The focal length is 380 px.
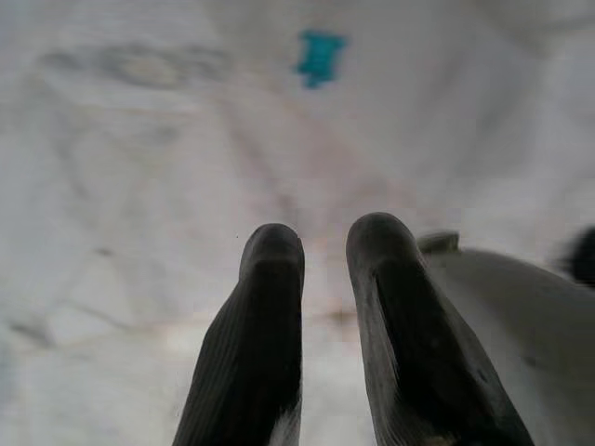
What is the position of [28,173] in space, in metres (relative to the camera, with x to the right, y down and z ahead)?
(-0.529, -0.097, 0.730)

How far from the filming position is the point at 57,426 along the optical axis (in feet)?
2.467

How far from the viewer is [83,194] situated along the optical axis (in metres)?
0.711

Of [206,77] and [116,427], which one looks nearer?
[206,77]

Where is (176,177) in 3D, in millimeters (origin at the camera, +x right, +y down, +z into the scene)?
(-220, -80, 668)

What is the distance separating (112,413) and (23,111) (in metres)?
0.608

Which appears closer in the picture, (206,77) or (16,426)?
(206,77)

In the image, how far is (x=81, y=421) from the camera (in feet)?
2.434

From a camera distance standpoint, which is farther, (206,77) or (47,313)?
(47,313)

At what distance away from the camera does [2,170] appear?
740 mm

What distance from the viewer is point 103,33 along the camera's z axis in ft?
2.270

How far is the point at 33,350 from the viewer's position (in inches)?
29.47

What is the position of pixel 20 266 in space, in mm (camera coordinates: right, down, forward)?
(-553, 85, 743)

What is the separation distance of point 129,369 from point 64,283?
20.8cm

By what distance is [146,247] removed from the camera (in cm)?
68.9

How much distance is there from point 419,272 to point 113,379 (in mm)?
809

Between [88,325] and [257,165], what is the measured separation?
458 millimetres

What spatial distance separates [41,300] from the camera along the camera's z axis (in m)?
0.739

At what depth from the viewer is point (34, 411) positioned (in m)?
0.759

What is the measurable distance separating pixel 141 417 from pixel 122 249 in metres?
0.324

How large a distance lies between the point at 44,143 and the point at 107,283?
297 mm
